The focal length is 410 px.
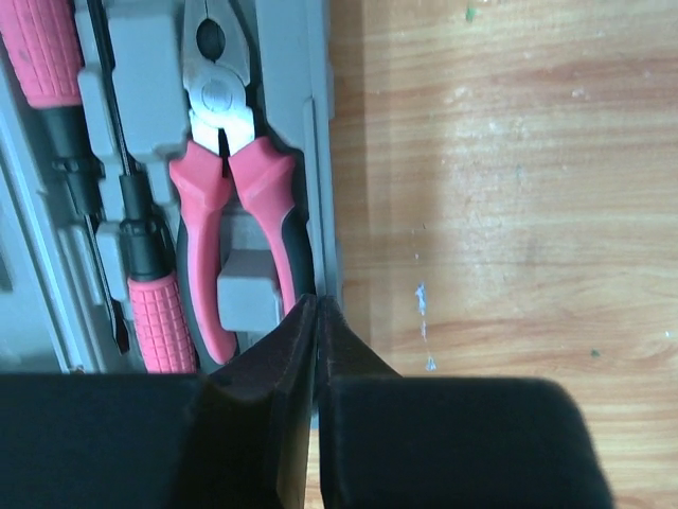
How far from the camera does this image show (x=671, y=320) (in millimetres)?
153

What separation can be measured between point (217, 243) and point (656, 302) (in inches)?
6.59

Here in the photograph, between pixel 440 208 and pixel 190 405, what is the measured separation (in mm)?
134

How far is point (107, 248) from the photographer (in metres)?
0.165

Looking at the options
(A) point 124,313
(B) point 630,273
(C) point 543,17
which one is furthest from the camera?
(A) point 124,313

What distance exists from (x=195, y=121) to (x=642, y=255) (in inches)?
6.48

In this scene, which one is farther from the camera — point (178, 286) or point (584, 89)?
point (178, 286)

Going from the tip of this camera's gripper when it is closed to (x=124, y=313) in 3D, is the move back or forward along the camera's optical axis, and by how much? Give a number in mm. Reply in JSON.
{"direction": "forward", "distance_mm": 33}

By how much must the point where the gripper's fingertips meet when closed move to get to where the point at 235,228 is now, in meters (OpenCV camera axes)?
(-0.034, -0.029, 0.016)

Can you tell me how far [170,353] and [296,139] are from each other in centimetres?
10.5

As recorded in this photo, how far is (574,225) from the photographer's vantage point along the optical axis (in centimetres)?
14.8

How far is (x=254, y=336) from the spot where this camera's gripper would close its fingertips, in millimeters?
41

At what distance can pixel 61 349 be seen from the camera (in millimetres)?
183

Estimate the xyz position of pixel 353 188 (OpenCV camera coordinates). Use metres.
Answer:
(0.007, -0.024, 0.159)

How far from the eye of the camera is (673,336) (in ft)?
0.508

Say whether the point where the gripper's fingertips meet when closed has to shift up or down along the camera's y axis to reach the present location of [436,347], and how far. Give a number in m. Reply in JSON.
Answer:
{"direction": "down", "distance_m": 0.021}

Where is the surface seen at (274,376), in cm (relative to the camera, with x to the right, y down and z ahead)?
(-1.2, 2.4, 7.8)

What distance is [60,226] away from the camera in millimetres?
164

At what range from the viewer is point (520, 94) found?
5.39 inches

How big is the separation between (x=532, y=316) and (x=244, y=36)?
0.146m

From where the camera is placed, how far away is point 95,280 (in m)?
0.174

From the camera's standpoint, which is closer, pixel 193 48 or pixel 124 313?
pixel 193 48

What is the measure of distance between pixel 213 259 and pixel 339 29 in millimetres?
95

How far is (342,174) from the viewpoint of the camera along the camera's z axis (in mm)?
158

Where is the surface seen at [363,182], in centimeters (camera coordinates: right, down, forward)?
(1.1, -2.6, 15.7)

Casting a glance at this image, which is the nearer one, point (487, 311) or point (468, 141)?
point (468, 141)

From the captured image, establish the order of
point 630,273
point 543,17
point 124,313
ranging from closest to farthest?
point 543,17 → point 630,273 → point 124,313
